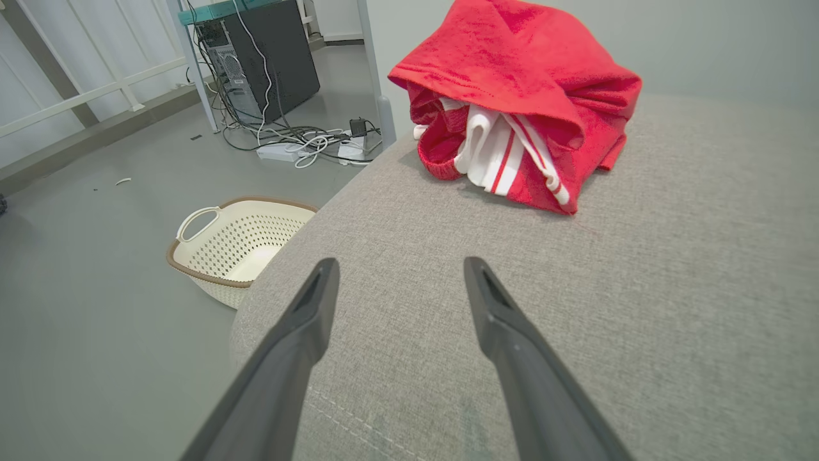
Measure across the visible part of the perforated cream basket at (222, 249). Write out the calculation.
Physical size ≈ 26.2 cm
Endpoints: (195, 282), (265, 197)
Size in the image = √((265 - 195)² + (282 - 197)²) = 110 px
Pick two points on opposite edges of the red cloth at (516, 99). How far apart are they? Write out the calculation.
Physical size ≈ 19.2 cm
Endpoints: (399, 63), (623, 132)
Size in the image = √((623 - 399)² + (132 - 63)²) = 234 px
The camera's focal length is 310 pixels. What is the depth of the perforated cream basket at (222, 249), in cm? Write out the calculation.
Depth = focal length · physical size / size in the image = 310 · 26.2 / 110 = 73.8 cm
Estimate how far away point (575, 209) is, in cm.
21.1
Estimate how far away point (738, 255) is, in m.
0.171
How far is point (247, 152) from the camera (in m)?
1.422
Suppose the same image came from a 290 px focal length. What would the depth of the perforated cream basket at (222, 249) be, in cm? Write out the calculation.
Depth = focal length · physical size / size in the image = 290 · 26.2 / 110 = 69.1 cm
